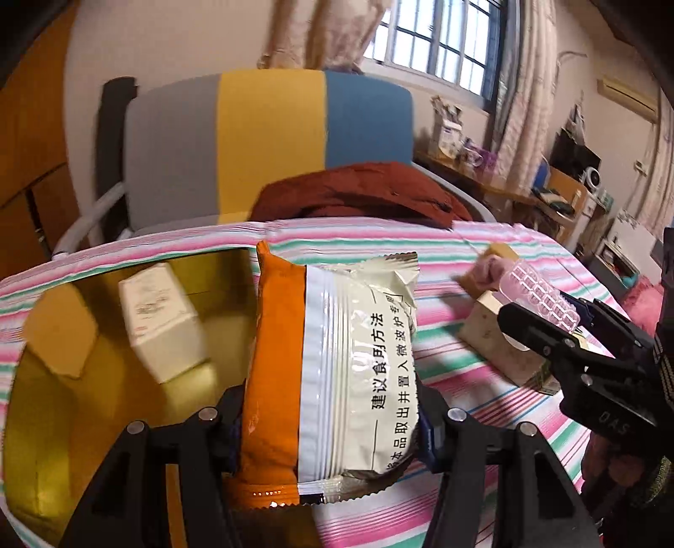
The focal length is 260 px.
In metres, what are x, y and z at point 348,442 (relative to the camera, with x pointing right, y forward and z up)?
(0.005, 0.073, -0.047)

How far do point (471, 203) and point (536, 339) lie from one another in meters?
0.741

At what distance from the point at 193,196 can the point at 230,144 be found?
22.0 cm

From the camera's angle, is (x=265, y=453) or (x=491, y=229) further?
(x=491, y=229)

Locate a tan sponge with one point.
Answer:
(59,337)

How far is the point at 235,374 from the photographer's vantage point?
7.95 inches

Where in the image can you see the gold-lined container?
[55, 422]

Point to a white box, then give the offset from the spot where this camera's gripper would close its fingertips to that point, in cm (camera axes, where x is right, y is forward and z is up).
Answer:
(158,321), offset (-12.6, 2.8, 1.6)

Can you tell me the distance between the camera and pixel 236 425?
7.3 cm

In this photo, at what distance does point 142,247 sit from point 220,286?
0.200m

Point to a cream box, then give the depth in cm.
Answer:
(501, 346), 21.8 cm

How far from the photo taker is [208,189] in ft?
2.536

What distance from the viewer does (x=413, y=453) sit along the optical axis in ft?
0.251

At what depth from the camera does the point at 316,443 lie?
0.234ft

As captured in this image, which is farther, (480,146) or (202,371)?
(480,146)

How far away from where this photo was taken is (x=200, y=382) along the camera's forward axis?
0.627ft

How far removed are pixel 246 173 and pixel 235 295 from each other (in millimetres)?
687

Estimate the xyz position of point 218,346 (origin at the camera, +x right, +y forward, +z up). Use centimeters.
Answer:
(-10.4, 22.0, -4.8)

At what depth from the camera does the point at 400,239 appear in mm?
407

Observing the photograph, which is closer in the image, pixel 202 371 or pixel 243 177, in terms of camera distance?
pixel 202 371
